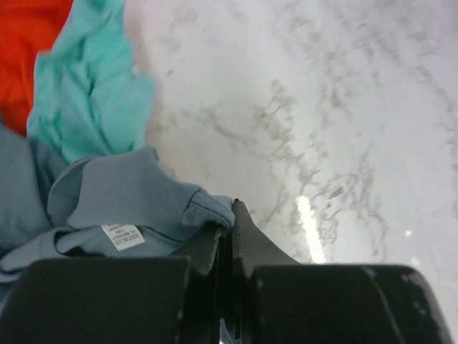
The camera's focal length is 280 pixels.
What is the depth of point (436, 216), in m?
0.416
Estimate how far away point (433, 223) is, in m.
0.415
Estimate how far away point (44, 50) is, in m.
0.340
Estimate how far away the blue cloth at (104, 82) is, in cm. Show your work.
Physical span ≈ 13.2 cm
Edge pixels: (35, 73), (153, 89)
Apparent span = √((153 − 35)² + (89 − 73)²) = 119 px
Depth = focal length × physical span / apparent span = 280 × 13.2 / 119 = 31.1 cm
